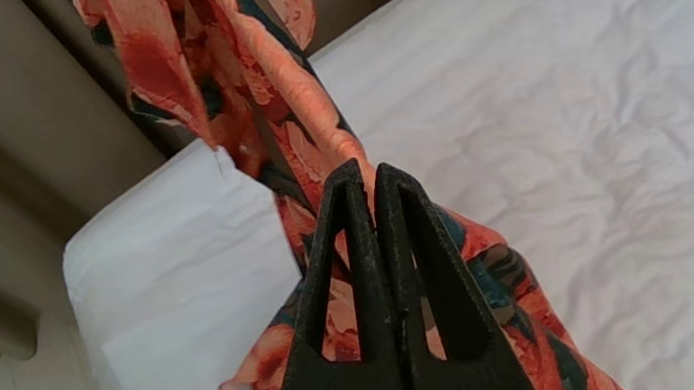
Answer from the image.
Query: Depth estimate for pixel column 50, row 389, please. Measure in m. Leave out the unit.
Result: 1.511
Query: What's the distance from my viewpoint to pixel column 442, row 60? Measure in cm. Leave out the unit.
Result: 92.9
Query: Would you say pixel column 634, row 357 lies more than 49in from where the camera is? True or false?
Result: false
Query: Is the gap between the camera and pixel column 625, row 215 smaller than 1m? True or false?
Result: true
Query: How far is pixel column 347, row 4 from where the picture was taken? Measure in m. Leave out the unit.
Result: 1.487
